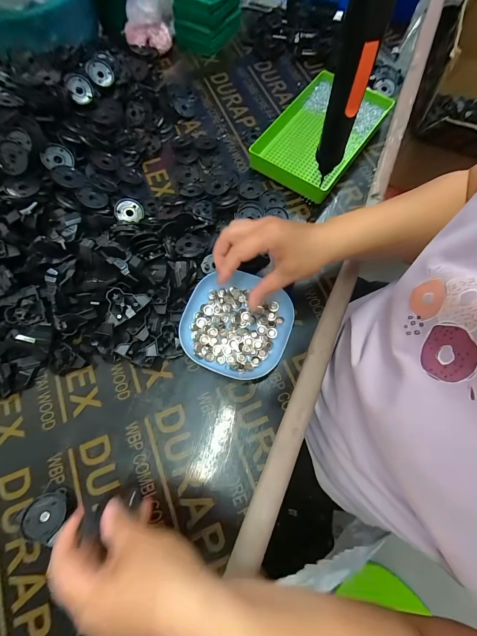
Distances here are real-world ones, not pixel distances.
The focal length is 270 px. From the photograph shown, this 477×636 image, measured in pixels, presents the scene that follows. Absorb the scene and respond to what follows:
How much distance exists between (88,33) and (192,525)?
94.5 cm

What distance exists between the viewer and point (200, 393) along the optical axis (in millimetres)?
358

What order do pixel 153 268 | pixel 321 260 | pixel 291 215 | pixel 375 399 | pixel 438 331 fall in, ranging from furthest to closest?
pixel 291 215 → pixel 153 268 → pixel 321 260 → pixel 375 399 → pixel 438 331

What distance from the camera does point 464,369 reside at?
0.644 ft

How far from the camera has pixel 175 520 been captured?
1.014 ft

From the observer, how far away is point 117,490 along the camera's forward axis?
0.321m

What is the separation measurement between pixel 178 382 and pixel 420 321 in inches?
11.16

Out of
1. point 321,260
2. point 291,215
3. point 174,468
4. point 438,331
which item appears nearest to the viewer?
point 438,331

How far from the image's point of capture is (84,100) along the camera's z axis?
472 millimetres

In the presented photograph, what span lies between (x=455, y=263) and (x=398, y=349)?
8.4 cm

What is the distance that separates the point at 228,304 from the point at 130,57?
1.834 feet

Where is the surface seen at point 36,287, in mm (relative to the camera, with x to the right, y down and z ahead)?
(-269, -41, 358)

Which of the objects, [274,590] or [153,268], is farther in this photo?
[153,268]

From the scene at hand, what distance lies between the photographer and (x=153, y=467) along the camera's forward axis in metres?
0.331

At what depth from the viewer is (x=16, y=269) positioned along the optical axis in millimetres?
350

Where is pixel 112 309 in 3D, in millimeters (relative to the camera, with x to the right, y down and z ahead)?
(-164, -11, 352)

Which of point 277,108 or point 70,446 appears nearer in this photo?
point 70,446

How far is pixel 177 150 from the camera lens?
1.601 ft

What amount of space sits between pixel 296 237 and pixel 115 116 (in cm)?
44.5

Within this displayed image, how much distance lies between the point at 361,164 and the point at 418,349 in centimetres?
39.4

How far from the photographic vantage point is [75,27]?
0.543m

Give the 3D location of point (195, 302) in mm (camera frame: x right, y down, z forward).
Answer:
(-62, -22, 388)
